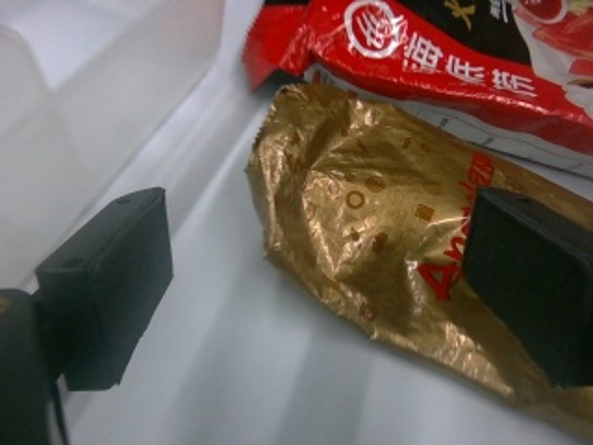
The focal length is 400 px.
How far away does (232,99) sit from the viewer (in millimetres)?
189

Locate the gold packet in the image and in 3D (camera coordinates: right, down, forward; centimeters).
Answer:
(362,214), at (2.1, -0.3, 13.0)

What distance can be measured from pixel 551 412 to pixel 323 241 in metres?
0.09

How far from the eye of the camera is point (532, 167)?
0.19m

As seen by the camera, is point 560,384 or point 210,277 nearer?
point 560,384

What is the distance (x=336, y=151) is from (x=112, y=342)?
94 mm

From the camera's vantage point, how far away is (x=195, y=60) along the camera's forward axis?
0.553ft

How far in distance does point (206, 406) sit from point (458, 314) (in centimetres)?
8.0

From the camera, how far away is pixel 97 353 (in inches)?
2.76

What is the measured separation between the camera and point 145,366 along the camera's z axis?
0.391 ft

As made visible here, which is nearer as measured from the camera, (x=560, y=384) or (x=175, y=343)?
(x=560, y=384)

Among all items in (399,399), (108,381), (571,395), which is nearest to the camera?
(108,381)

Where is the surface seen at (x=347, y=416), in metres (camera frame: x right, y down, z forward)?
(0.015, 0.058, 0.121)

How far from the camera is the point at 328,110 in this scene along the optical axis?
144mm

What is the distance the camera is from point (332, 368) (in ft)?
0.42

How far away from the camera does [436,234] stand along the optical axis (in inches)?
5.01

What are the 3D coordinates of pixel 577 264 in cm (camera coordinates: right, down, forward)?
(4.9, 0.7, 7.1)

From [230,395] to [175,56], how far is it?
0.12 metres
